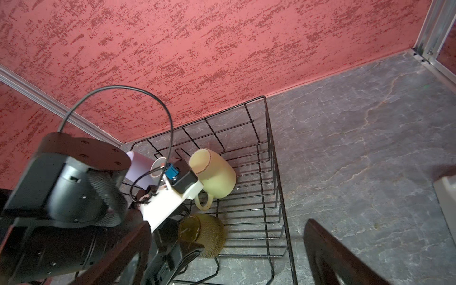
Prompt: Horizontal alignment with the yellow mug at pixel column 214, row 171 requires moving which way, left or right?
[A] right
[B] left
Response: B

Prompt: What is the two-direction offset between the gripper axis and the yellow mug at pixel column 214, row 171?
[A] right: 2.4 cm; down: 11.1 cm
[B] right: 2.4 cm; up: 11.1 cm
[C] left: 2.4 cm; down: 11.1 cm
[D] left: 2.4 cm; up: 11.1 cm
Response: C

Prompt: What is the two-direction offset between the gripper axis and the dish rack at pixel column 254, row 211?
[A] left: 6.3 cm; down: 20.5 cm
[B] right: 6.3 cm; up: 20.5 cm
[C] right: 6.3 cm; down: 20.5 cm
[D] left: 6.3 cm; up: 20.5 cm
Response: C

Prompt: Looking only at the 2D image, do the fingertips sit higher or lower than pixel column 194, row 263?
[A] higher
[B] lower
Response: A

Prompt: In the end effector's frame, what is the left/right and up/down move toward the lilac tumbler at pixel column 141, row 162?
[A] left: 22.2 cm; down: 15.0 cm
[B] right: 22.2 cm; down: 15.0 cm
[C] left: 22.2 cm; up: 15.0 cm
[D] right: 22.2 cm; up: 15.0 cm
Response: A

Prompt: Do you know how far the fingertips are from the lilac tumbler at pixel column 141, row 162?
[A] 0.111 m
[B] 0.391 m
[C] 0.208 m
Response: B

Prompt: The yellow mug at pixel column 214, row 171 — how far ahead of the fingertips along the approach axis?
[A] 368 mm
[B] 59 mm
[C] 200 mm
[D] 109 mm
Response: C

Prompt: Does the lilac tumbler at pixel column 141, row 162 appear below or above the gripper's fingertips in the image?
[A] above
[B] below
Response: A

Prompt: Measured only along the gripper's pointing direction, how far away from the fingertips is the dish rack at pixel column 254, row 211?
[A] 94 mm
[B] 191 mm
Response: B

